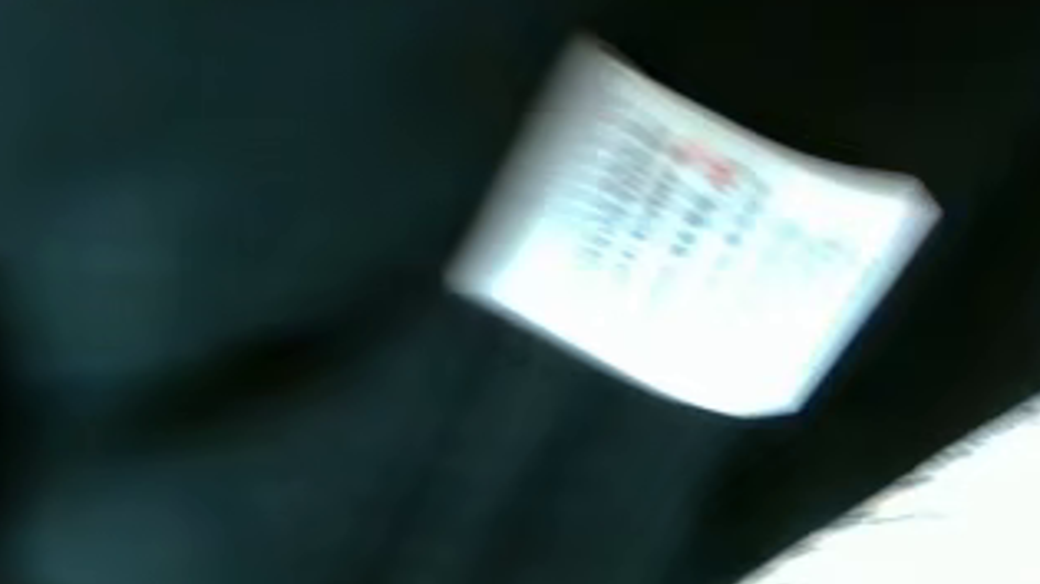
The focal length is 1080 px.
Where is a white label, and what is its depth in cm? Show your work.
Pixel: (694, 252)
Opposite edges: (516, 151), (859, 322)
Size in the image = sqrt((859 - 516)**2 + (322 - 151)**2) = 383 px
True size ~ 5.4 cm
Depth = focal length * true size / size in the image = 1080 * 5.4 / 383 = 15.2 cm
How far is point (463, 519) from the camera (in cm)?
18.5
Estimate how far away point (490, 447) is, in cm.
17.8
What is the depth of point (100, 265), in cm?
18.0
